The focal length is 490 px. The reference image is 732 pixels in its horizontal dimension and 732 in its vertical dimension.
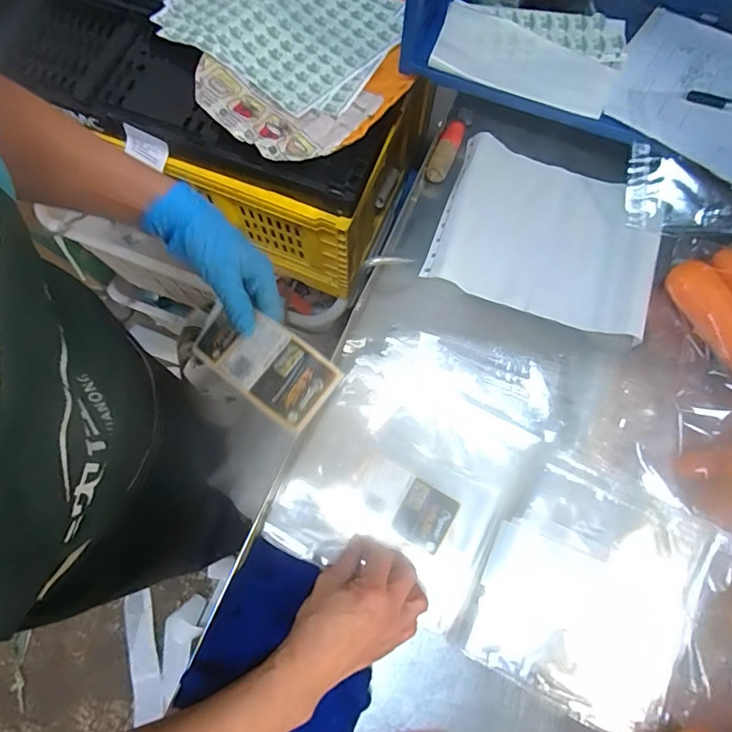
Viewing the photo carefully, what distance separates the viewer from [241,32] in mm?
658

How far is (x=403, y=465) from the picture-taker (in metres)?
0.490

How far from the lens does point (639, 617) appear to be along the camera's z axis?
43.2 centimetres

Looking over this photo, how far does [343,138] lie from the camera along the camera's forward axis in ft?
2.004

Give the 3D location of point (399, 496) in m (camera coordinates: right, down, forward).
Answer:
(0.033, 0.128, 0.484)

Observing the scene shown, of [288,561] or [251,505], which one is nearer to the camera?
[288,561]

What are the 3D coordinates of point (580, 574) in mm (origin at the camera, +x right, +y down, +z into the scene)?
(187, 183, 432)

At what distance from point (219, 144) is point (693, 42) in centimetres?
61.4

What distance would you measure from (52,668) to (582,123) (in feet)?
4.815

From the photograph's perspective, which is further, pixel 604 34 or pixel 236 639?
pixel 604 34

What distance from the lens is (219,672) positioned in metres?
0.408

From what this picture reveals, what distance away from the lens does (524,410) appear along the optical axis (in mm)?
512

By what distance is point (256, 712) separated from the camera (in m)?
0.342

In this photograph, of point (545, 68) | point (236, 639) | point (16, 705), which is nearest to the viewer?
point (236, 639)

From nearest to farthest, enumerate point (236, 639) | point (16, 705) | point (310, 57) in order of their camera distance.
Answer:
point (236, 639) < point (310, 57) < point (16, 705)

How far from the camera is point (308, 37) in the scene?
66.9 cm

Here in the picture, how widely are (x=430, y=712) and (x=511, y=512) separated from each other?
191 mm

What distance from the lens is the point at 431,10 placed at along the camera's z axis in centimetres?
56.5

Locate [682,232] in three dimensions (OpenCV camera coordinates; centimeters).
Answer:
(36.5, -15.4, 56.8)

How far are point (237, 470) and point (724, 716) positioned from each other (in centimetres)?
95.6

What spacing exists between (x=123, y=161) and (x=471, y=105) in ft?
1.409

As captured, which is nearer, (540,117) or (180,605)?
(540,117)

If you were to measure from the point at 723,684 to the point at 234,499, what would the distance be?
93.3 centimetres
